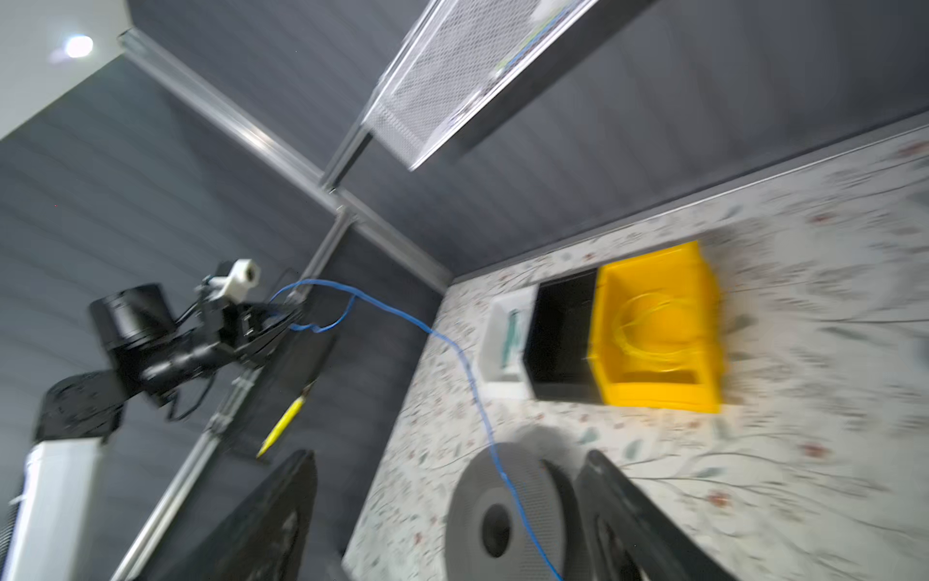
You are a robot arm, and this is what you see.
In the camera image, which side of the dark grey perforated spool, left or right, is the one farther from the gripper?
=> right
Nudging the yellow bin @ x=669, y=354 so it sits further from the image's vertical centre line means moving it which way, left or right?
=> right
